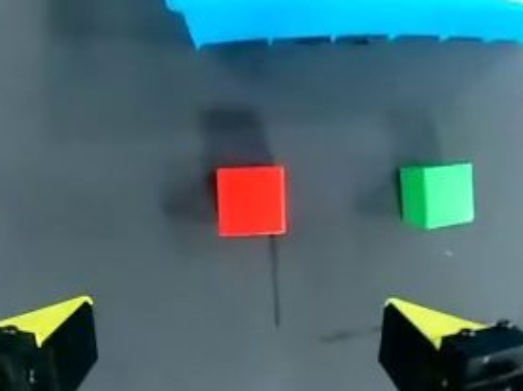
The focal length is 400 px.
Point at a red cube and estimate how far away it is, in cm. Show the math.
Position in the image: (250, 201)
Opposite edges: (249, 167), (252, 237)
Size in pixels = sqrt((252 - 249)^2 + (237 - 167)^2) = 70 px
True size ≈ 3.1 cm
Distance = focal length * true size / size in pixels = 400 * 3.1 / 70 = 17.7 cm
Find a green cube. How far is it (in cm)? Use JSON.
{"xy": [437, 195], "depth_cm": 17.2}
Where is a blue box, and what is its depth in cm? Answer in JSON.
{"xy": [371, 19], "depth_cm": 17.0}
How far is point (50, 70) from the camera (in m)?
0.199
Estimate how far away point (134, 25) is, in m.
0.201
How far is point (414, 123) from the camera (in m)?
0.202
